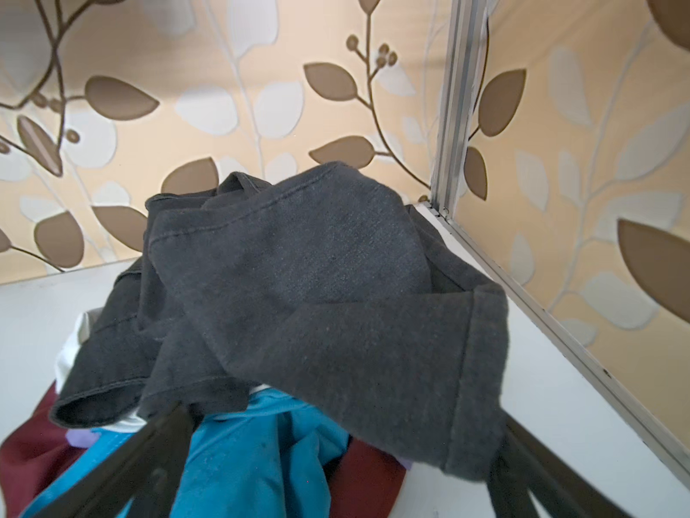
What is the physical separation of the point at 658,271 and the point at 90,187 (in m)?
0.676

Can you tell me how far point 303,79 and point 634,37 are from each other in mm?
341

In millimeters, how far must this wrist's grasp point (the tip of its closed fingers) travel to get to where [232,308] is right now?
93

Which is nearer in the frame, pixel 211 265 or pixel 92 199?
pixel 211 265

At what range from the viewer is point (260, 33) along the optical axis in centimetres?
36.2

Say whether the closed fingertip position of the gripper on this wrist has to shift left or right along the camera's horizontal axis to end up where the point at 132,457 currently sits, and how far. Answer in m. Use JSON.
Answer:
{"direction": "left", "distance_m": 0.046}

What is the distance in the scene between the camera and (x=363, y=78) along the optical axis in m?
0.420

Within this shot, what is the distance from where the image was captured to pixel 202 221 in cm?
17.5

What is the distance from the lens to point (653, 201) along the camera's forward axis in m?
0.258

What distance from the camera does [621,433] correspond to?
0.236 m

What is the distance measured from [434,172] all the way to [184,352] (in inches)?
19.21

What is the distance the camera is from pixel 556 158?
1.103ft

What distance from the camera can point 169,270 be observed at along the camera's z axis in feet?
0.543

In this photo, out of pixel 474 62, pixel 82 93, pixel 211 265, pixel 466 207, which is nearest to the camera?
pixel 211 265

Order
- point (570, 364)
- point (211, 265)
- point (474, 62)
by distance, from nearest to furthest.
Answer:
point (211, 265)
point (570, 364)
point (474, 62)

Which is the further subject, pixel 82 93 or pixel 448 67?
pixel 448 67

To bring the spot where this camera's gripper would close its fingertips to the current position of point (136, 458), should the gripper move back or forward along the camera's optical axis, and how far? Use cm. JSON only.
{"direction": "back", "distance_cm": 2.6}

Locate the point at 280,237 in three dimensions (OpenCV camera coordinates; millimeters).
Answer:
(-40, -13, 179)

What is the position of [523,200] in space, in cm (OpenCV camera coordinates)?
(23.4, -7.2, 39.2)

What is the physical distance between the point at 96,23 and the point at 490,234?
1.915 ft

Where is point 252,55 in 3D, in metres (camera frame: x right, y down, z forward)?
(-0.123, -0.252, 0.373)

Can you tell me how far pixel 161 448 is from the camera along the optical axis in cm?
7.9

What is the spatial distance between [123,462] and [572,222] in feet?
1.351

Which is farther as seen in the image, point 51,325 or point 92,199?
point 92,199

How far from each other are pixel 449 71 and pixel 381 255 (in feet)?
1.291

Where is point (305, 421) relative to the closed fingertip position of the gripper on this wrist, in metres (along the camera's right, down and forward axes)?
(-0.022, 0.057, 0.107)

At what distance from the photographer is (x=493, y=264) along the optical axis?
1.514 ft
